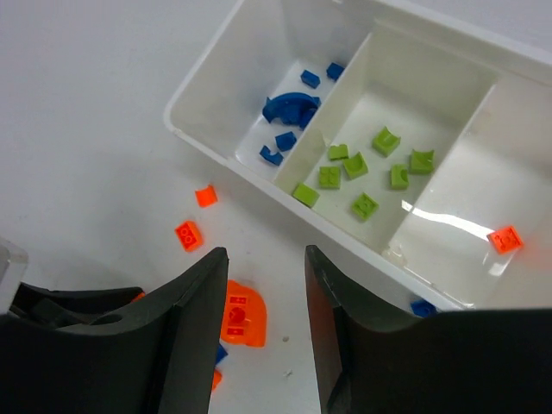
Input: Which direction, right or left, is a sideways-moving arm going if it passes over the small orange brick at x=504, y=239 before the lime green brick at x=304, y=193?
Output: left
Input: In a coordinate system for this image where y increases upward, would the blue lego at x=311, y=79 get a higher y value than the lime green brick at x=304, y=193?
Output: yes
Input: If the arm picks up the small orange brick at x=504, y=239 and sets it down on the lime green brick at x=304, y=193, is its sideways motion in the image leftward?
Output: yes
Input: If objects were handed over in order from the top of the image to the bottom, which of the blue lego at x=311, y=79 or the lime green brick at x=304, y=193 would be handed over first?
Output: the blue lego
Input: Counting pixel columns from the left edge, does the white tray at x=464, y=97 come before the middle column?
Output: no
